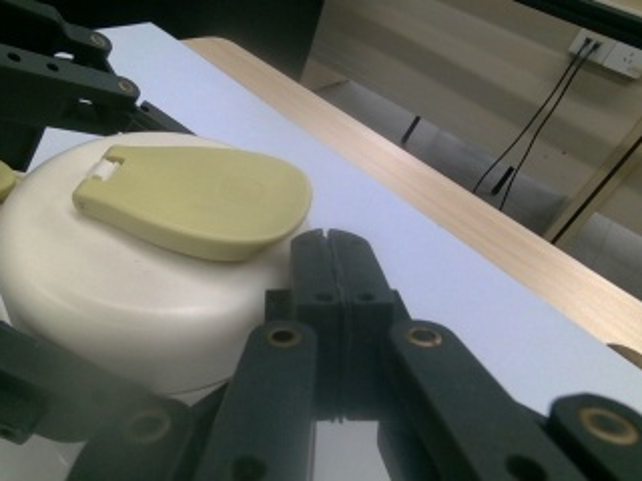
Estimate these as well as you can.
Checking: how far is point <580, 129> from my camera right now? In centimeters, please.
123.1 cm
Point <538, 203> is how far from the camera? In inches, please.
68.8 in
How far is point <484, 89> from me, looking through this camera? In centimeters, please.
132.3 cm
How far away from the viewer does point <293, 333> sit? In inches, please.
2.7 in
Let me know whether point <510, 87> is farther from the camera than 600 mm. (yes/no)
yes
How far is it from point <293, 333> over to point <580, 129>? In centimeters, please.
139.5 cm
